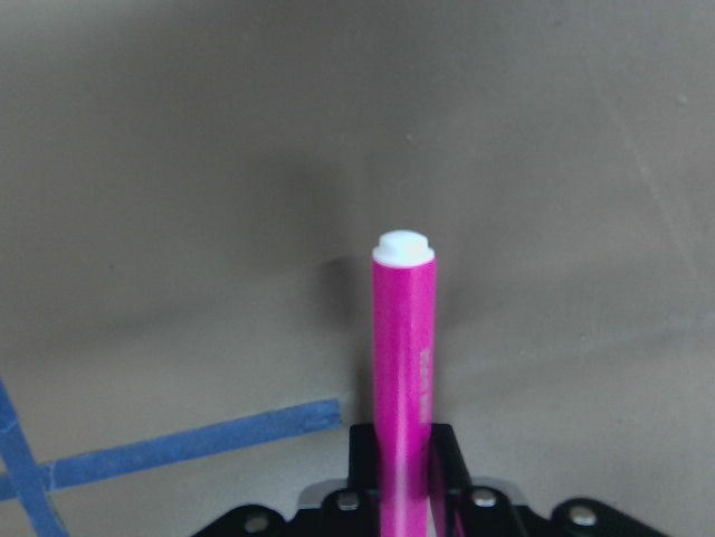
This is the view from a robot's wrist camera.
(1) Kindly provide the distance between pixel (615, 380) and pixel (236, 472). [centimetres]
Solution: about 12.3 cm
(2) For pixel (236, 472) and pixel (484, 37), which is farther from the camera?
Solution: pixel (236, 472)
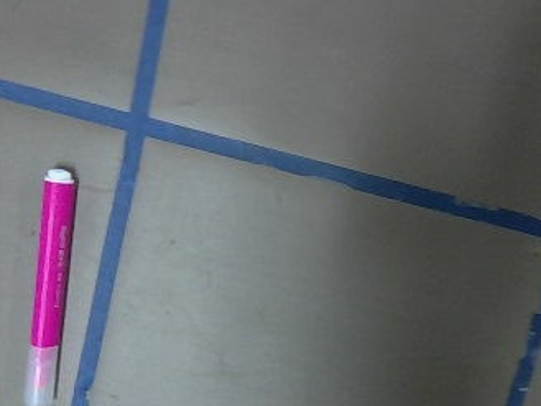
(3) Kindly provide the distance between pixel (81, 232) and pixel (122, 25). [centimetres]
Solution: about 11.0 cm
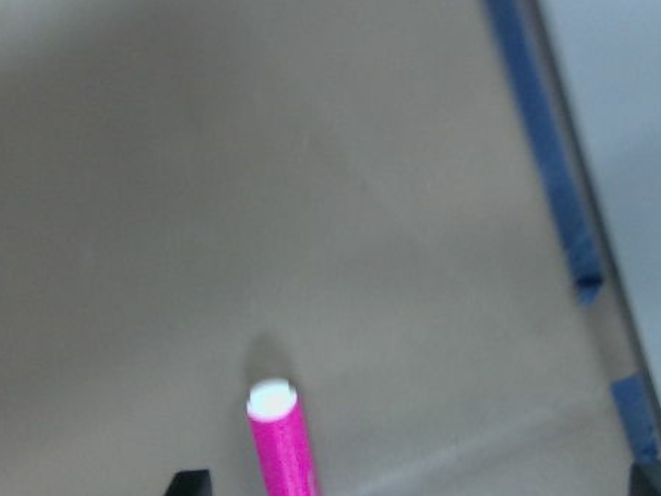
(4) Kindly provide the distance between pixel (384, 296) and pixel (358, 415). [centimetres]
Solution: about 4.0 cm
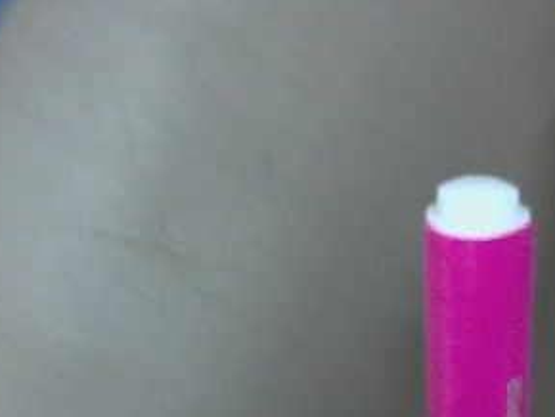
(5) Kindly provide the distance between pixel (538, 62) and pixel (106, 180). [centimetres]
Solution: about 12.2 cm
